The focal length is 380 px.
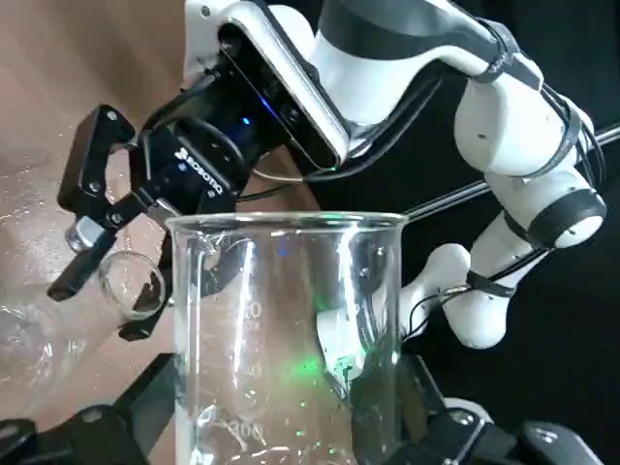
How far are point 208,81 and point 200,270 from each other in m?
0.190

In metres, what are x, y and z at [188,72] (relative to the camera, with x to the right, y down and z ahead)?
(-0.091, -0.122, 0.276)

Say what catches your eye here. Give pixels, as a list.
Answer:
- beaker [291, 321]

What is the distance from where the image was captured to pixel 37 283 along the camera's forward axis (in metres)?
0.317

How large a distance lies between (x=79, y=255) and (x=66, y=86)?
1.133 feet

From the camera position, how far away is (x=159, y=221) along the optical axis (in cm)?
24.8

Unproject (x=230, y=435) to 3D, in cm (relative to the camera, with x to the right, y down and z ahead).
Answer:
(-2.6, 6.3, 11.9)

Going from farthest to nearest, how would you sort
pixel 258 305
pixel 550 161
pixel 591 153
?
pixel 591 153, pixel 550 161, pixel 258 305

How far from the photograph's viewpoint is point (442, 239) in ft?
4.761

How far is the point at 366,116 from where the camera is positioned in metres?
0.330

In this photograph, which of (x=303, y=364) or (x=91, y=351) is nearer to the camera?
(x=303, y=364)

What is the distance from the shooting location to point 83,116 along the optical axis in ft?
1.475

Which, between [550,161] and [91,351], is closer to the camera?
[91,351]

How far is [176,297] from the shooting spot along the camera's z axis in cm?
12.5

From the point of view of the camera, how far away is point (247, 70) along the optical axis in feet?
0.794

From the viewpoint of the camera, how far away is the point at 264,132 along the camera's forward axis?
0.273m

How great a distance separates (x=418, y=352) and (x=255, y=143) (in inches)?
35.29

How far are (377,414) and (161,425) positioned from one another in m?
0.071
